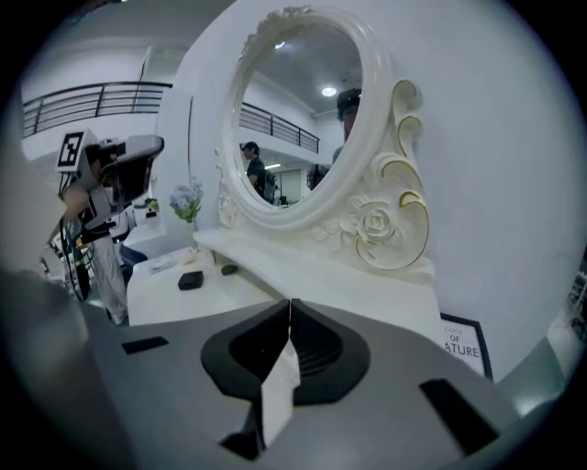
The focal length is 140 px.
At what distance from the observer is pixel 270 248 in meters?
0.37

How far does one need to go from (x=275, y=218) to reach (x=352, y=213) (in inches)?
7.21

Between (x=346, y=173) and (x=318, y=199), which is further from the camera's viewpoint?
(x=318, y=199)

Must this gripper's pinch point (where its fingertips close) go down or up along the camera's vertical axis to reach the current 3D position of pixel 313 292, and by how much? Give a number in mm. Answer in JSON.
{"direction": "down", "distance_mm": 38}

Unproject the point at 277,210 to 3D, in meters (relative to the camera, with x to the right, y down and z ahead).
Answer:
(-0.043, -0.054, 0.336)

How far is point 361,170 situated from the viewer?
0.20m

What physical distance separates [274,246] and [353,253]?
212mm

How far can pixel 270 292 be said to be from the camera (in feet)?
1.05

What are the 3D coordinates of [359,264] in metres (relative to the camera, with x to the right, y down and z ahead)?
(0.124, 0.062, 0.249)

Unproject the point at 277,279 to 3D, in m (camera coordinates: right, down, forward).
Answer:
(-0.031, 0.082, 0.234)

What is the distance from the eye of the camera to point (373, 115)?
0.522ft

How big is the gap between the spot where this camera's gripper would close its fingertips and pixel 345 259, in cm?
19.3

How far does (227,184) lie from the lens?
44.9 centimetres

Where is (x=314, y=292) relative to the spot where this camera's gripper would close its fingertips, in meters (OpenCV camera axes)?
(0.036, 0.038, 0.095)

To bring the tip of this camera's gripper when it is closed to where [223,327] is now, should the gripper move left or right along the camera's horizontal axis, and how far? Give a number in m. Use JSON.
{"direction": "left", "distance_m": 0.031}

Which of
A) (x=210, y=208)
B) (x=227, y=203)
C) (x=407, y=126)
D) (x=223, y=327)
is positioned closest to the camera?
(x=223, y=327)

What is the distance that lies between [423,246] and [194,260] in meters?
0.66

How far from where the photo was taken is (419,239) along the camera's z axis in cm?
17.2

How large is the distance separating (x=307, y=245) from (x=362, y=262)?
127 millimetres

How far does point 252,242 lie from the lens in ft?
1.34

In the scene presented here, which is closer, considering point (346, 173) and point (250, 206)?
point (346, 173)

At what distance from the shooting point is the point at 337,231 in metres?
0.26

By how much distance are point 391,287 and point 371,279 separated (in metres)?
0.04

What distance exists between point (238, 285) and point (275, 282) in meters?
0.18

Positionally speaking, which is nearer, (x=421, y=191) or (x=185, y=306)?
(x=421, y=191)

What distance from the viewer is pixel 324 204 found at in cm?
25.3

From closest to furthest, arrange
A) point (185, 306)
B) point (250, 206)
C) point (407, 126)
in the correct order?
point (407, 126), point (185, 306), point (250, 206)
